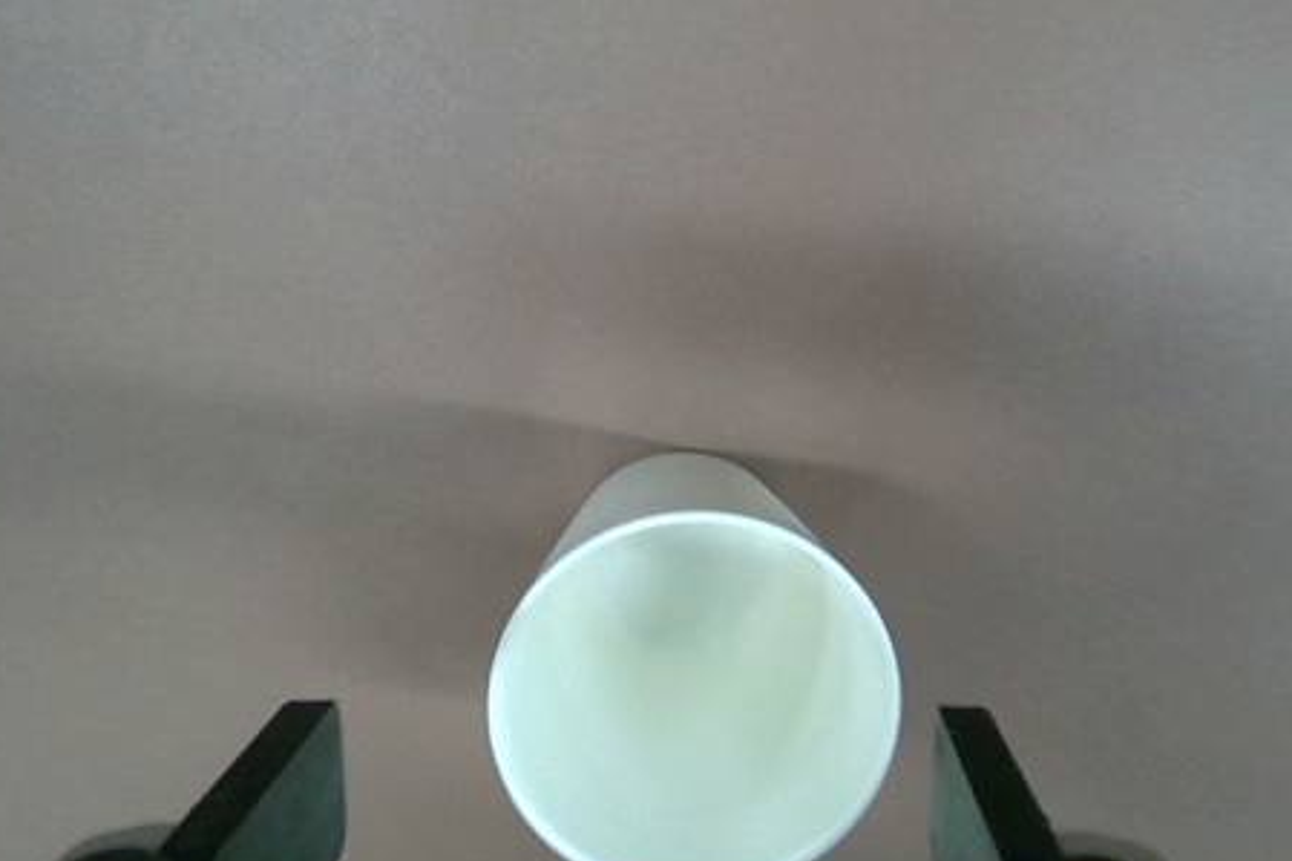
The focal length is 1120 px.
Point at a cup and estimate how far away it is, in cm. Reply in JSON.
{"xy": [717, 609], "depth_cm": 28.7}
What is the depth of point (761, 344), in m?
0.280
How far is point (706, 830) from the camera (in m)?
0.229
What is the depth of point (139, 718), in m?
0.288
